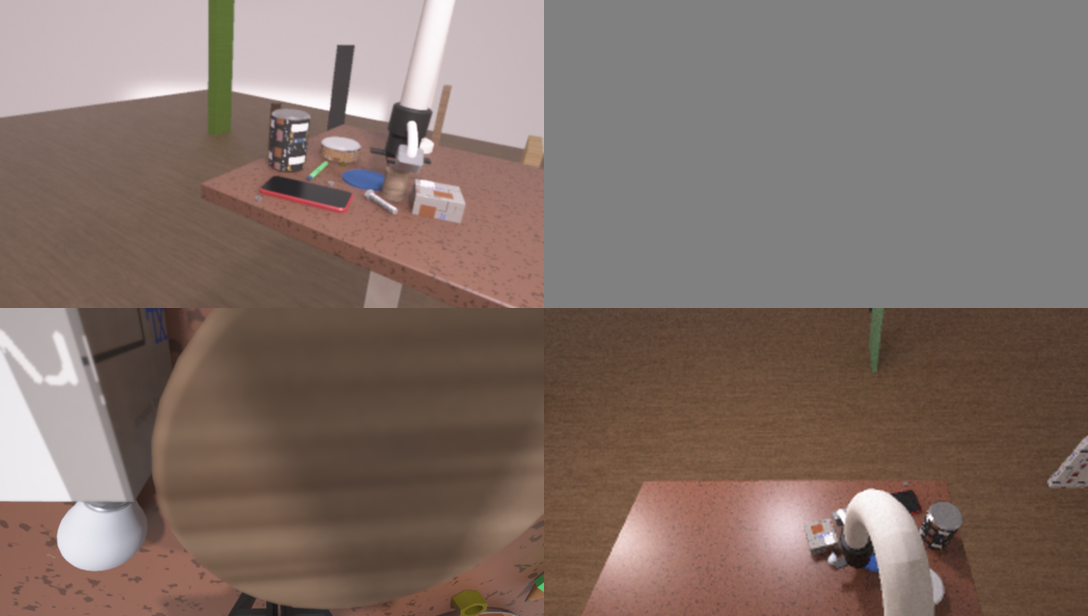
Distance of the nut @ 468,601 from the lens in inches? Number only.
4.9
Tell me the distance between the bulb @ 101,534 and the nut @ 468,601. [inches] Number only.
6.4
am i right that pixel 451,599 is further from camera than the bulb @ 101,534
yes
I want to know how far the cylinder @ 352,447 is from the camera. [inches] Number only.
0.8
Find the distance between pixel 508,608 and the camera. [inches] Number only.
5.6
